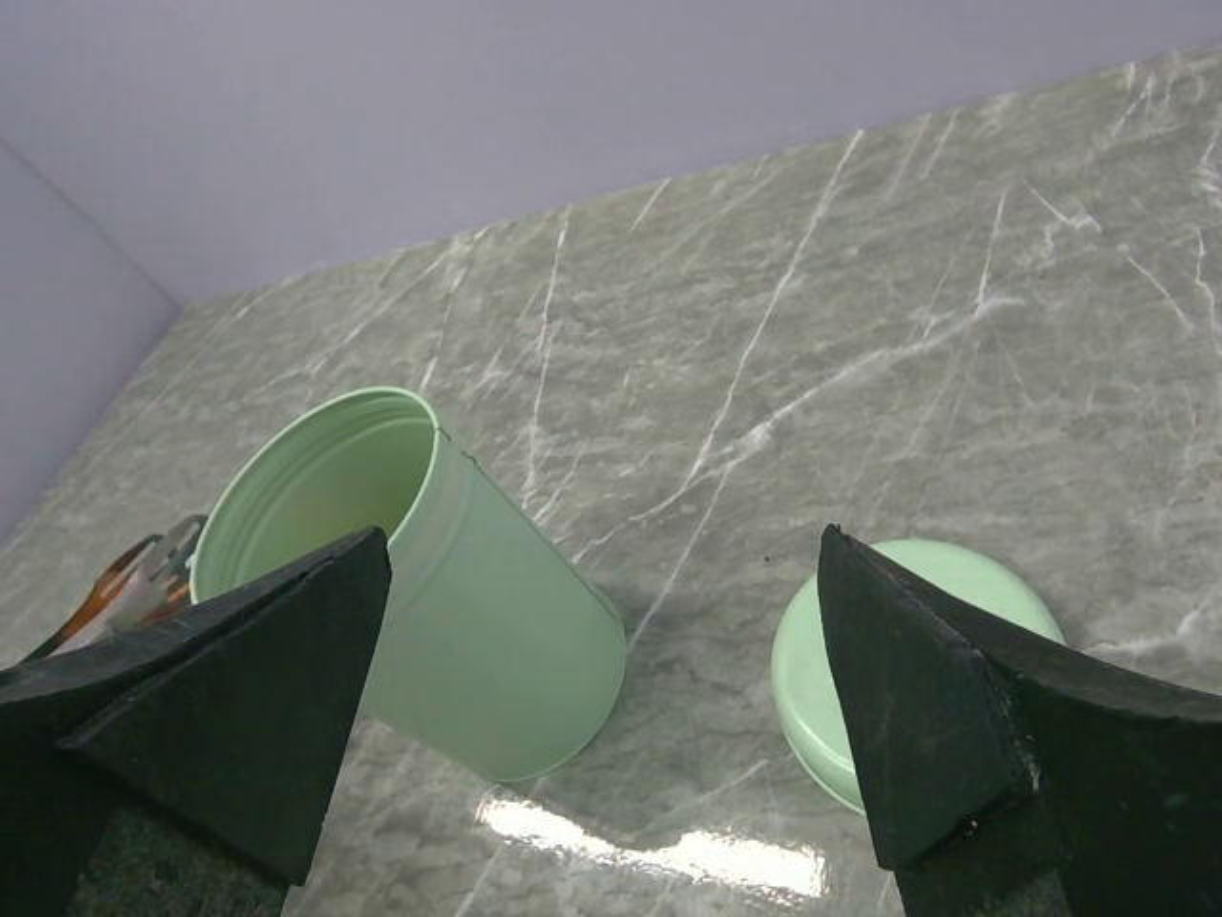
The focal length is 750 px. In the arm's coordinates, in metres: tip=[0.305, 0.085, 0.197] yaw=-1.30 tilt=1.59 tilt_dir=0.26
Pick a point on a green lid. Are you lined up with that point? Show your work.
Green lid: at (808, 705)
Spot straight below the gripper: (830, 810)
Offset right in the picture ≈ 0.003 m
Offset up in the picture ≈ 0.030 m
Picture right, in the arm's axes = (cos(yaw), sin(yaw)) = (cos(-1.30), sin(-1.30)) = (0.267, -0.964)
Picture up, in the arm's axes = (-sin(yaw), cos(yaw)) = (0.964, 0.267)
Move = offset right × picture right + offset up × picture up = 0.003 × (0.267, -0.964) + 0.030 × (0.964, 0.267) = (0.030, 0.005) m
Goal = tip + move = (0.305, 0.085) + (0.030, 0.005) = (0.335, 0.090) m
Distance to move = √(0.030² + 0.005²) = 0.030 m
Lined up (within 0.02 m)? 0.030 ≥ 0.02, so no
